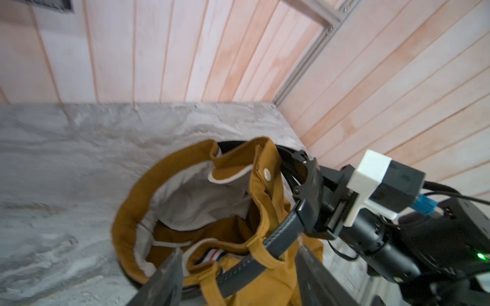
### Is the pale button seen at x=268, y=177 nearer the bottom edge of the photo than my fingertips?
No.

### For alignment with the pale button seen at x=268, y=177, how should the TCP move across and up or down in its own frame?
Move 1 in right and 1 in down.

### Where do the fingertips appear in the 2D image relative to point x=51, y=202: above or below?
The fingertips appear below point x=51, y=202 in the 2D image.

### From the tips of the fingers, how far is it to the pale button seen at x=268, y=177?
About 5 in straight-line.

